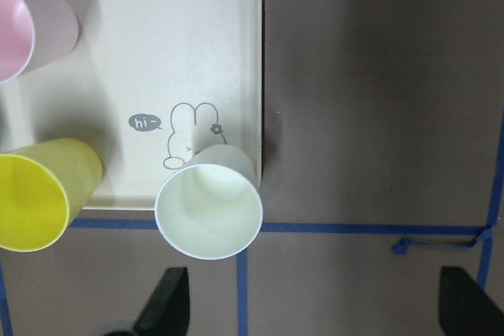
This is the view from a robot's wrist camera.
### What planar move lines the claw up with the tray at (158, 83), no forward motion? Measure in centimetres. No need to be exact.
12 centimetres to the left, 7 centimetres up

